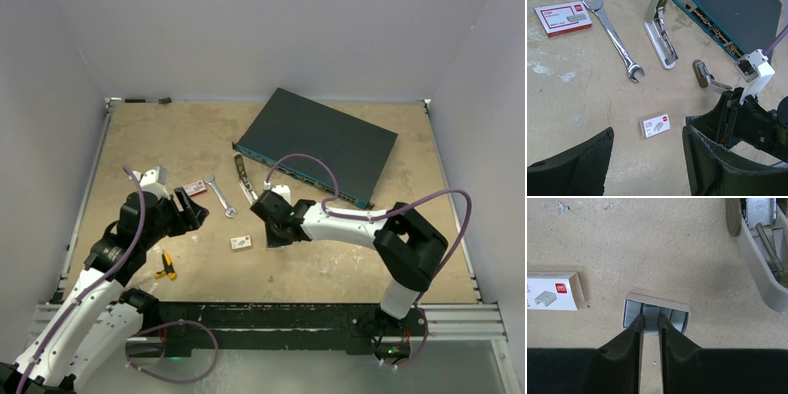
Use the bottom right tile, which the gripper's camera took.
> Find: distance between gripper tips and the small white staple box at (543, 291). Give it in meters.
around 0.091 m
